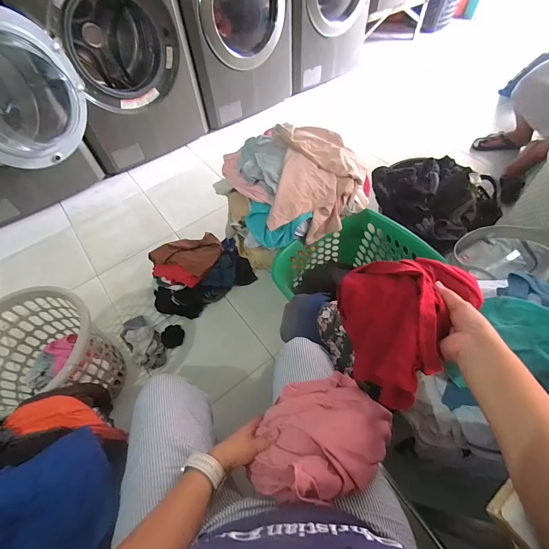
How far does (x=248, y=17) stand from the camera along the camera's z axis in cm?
177.3

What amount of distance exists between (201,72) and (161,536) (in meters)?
1.908

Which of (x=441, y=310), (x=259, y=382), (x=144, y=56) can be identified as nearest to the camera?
(x=441, y=310)

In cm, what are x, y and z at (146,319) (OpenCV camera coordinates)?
(-52.4, 18.5, 120.4)

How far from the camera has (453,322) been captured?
0.421m

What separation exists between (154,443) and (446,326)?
517 mm

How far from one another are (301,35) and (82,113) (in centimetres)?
132.2

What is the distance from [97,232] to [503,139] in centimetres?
218.5

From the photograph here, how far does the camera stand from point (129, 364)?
109.9 cm

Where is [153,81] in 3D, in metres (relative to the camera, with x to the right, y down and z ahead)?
(-0.621, -0.992, 1.516)

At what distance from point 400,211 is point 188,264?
0.827m

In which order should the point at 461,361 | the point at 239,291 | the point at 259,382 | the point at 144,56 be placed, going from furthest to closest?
the point at 144,56, the point at 239,291, the point at 259,382, the point at 461,361

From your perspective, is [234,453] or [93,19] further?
[93,19]

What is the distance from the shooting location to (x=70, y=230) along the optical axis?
1483 millimetres

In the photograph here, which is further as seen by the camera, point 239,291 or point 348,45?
point 348,45

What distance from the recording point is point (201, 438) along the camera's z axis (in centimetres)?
55.9

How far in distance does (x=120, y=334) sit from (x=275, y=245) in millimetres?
776

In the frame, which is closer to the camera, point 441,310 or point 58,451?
point 441,310

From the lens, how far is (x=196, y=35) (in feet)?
4.826

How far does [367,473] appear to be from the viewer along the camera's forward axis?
424mm

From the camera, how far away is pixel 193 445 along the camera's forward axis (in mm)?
528

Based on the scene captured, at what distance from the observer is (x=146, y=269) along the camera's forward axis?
1.312m

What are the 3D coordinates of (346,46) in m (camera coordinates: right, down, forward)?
(0.482, -1.537, 1.986)
